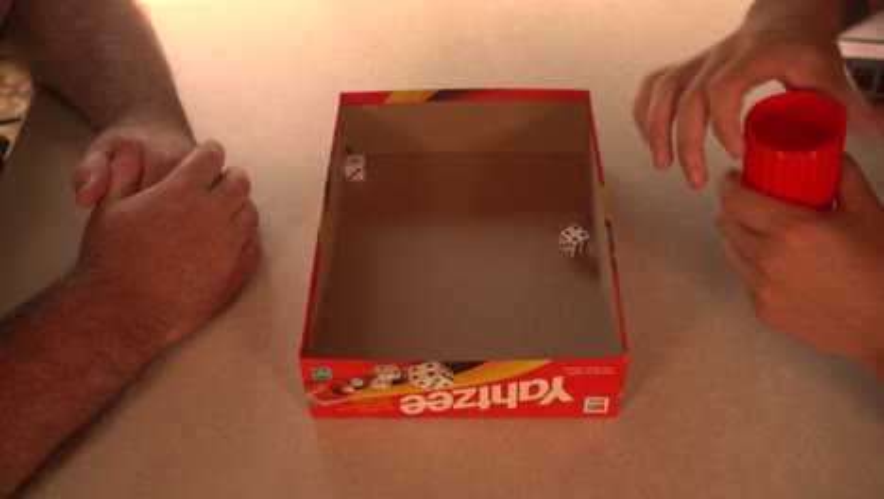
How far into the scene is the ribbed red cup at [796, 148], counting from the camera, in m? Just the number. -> 0.842
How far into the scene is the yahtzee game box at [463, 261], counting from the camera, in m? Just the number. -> 1.023
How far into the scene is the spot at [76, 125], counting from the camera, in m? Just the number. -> 1.162
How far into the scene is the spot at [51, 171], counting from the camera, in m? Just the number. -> 1.110
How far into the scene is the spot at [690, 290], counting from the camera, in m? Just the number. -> 0.990
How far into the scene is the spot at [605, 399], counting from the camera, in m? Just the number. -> 0.899
